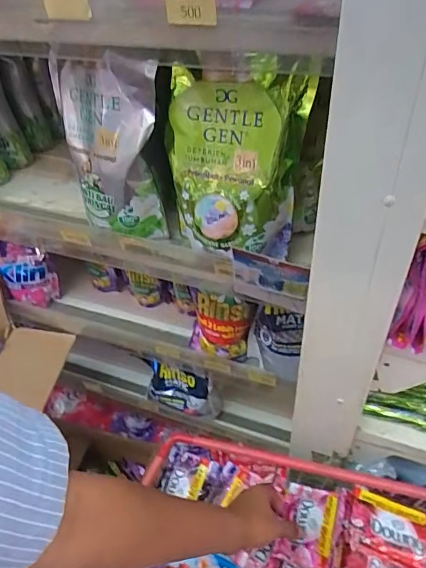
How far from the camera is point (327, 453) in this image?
685mm

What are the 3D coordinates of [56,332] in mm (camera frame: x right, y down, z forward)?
(-341, 104, 958)

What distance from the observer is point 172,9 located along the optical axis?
0.435 metres

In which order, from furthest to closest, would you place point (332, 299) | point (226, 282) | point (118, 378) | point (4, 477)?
point (118, 378), point (226, 282), point (332, 299), point (4, 477)

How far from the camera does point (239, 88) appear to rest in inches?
18.97

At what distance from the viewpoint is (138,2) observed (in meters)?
0.459

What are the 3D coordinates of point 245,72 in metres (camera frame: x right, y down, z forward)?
(0.035, -0.228, 0.465)

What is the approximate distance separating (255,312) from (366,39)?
1.775 ft

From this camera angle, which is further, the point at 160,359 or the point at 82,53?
the point at 160,359

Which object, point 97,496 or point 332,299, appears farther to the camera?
point 332,299

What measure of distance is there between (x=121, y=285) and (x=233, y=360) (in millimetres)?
327

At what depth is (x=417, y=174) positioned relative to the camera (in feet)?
1.320

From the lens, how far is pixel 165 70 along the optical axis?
484 millimetres

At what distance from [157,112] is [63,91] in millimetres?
154

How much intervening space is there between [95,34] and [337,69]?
0.303 meters

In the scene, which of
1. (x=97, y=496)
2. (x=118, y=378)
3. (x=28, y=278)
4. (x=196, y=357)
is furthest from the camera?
(x=118, y=378)

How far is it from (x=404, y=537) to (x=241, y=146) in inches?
20.57

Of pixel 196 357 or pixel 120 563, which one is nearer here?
pixel 120 563

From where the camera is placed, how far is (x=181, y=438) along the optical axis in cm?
70.4

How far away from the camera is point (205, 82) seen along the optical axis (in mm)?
494

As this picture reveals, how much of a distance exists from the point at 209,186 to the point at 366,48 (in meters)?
0.261

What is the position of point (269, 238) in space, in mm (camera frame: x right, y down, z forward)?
(72, -59, 556)

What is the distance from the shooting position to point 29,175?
81.7 cm
